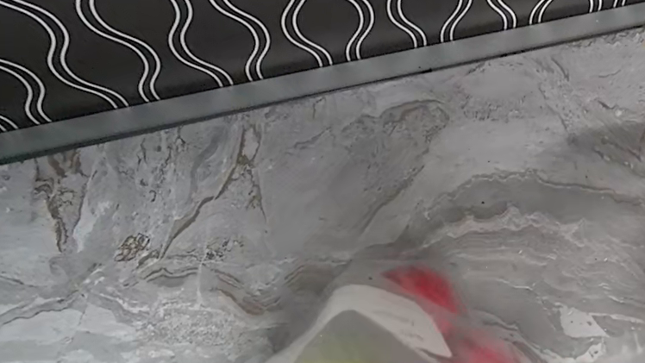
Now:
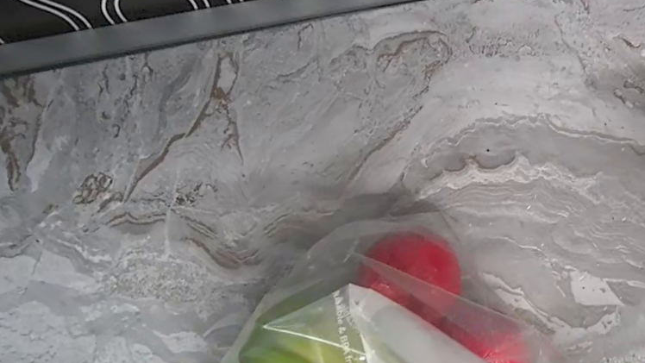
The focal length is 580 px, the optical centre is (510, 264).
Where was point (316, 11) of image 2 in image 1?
[328, 86]
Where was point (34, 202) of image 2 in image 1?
[80, 261]
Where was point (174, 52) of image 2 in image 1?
[204, 125]
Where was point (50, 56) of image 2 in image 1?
[93, 132]
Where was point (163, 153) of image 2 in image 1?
[195, 214]
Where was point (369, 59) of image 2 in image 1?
[376, 126]
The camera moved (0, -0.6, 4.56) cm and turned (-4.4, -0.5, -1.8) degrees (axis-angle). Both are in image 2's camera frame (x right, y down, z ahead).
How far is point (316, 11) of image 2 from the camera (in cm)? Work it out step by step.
Match in image 1: (328, 86)
Lens distortion: small, but non-square pixels can throw off triangulation
Depth by eye ≈ 42.8 cm
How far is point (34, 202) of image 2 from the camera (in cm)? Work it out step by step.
Match in image 1: (80, 261)
Lens distortion: small
Without the rotation = (80, 261) rotated by (4.4, 0.5, 1.8) degrees = (87, 203)
Parallax in x = 87 - 34 = 53 px
Pixels from centre = 87 - 510 = -423 px
Depth = (focal length × move right - pixels from centre × move ahead) / parallax = (580 × 0 - (-423) × 4.56) / 53 = (0 - (-1928.88)) / 53 = 1928.88 / 53 = 36.4 cm
